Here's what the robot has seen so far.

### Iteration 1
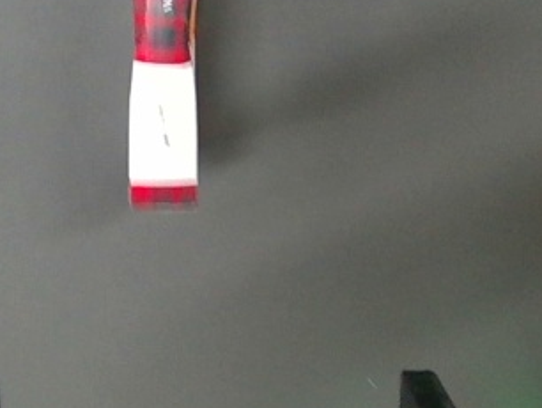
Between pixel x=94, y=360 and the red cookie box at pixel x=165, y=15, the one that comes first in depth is the red cookie box at pixel x=165, y=15.

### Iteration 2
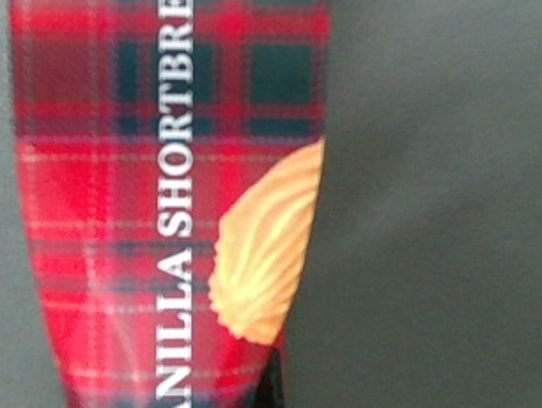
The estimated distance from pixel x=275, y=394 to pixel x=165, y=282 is 0.057 meters.

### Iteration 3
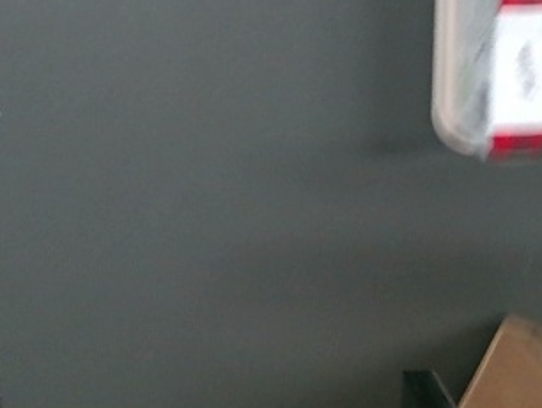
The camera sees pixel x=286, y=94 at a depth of 0.520 meters.
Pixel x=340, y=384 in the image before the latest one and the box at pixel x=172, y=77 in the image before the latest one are 0.155 meters apart.
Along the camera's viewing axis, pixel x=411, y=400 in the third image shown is 0.138 meters out.
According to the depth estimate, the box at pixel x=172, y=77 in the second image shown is 0.084 meters from the camera.
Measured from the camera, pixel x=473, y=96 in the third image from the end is 0.525 meters away.
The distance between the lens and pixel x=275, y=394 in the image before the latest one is 0.138 meters.
